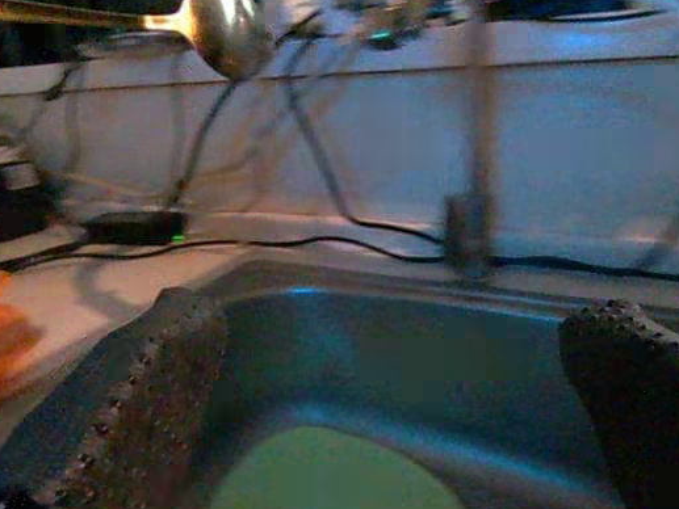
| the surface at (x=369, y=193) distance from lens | 57.2 centimetres |
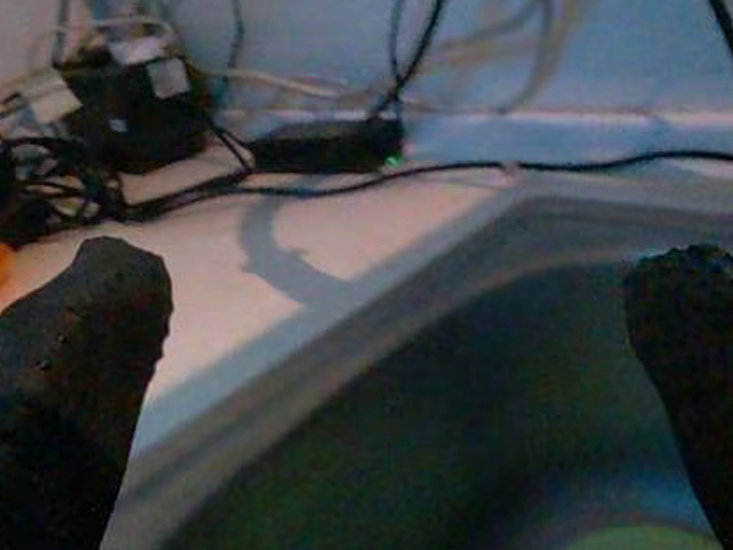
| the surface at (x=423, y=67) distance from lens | 51.1 centimetres |
